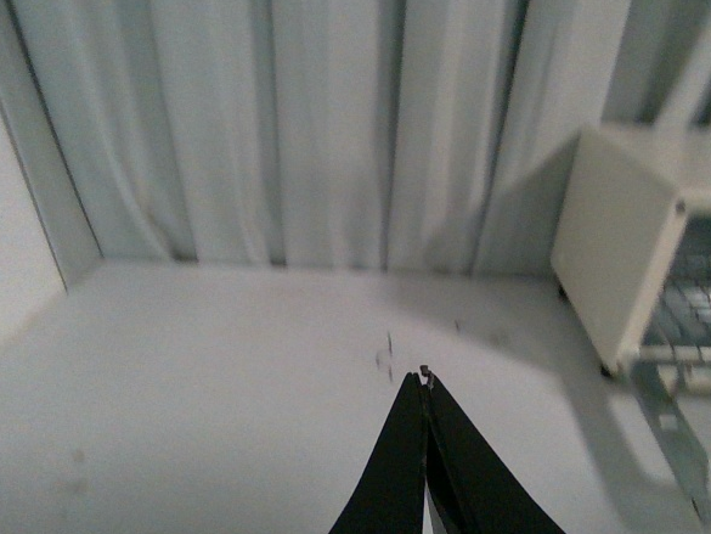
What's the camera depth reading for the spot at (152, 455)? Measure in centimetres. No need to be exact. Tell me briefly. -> The camera is 39 cm from the spot at (152, 455).
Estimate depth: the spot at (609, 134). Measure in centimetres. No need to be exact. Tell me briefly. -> Approximately 48 cm.
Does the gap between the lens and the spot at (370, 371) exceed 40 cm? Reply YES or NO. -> YES
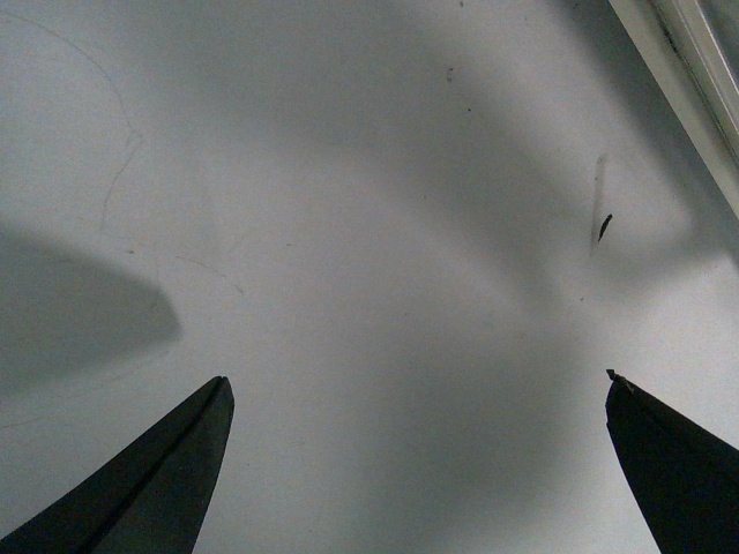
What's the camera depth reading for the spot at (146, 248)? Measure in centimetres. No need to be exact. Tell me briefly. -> The camera is 10 cm from the spot at (146, 248).
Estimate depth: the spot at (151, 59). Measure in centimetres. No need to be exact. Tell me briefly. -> Approximately 10 cm.
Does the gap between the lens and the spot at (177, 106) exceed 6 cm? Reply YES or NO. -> YES
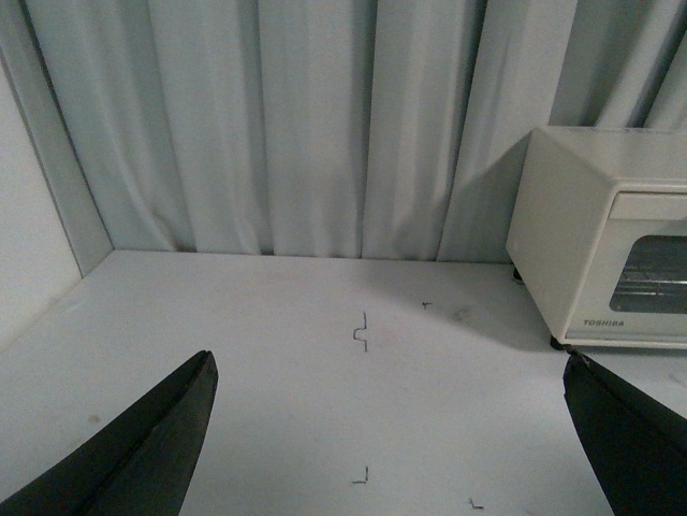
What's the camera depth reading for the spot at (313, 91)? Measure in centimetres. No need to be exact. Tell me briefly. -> The camera is 51 cm from the spot at (313, 91).
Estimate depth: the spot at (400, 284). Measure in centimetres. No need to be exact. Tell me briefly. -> Approximately 58 cm.
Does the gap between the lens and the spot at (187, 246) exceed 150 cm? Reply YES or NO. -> NO
